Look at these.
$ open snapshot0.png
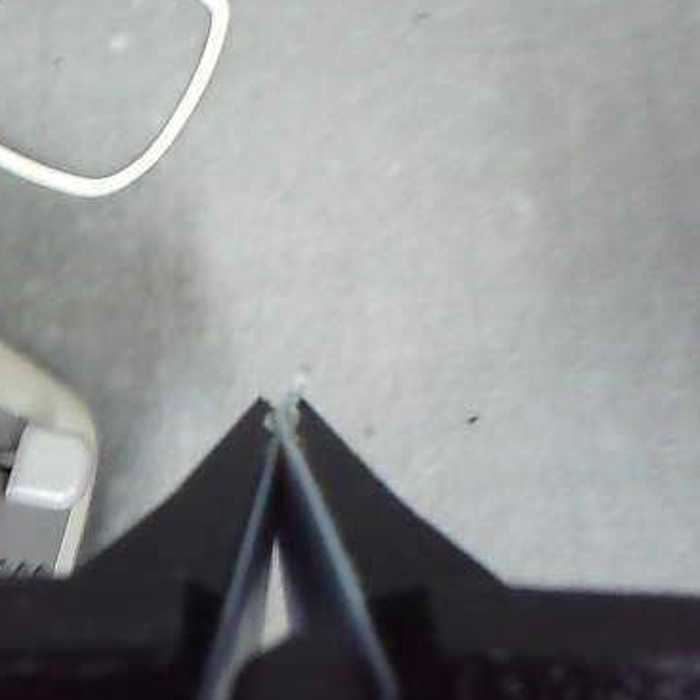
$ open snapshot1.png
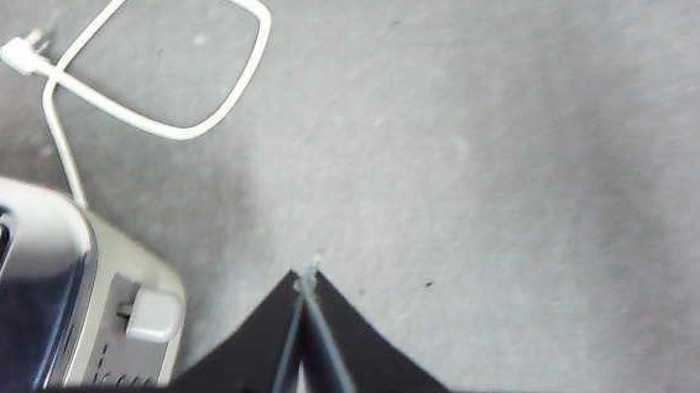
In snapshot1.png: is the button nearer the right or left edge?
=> left
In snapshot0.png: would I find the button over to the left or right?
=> left
